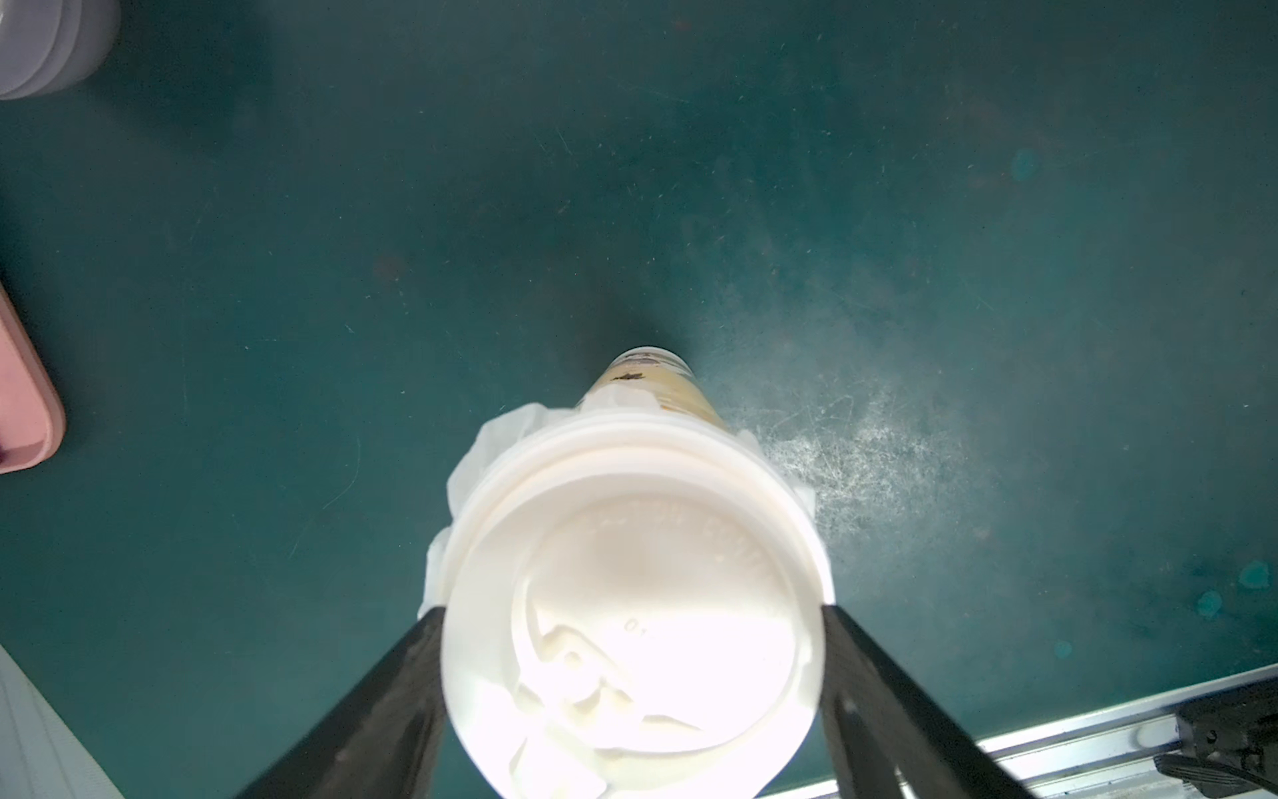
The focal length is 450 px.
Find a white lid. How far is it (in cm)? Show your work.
Position in the image: (636, 564)
Opposite edges: (447, 604), (820, 604)
Apparent span = 820 - 447 = 373 px
True span ~ 7.4 cm
Distance = focal length * true span / apparent span = 450 * 7.4 / 373 = 8.9 cm
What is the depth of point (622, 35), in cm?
22.2
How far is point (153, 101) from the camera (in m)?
0.242
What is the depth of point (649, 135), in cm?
23.2
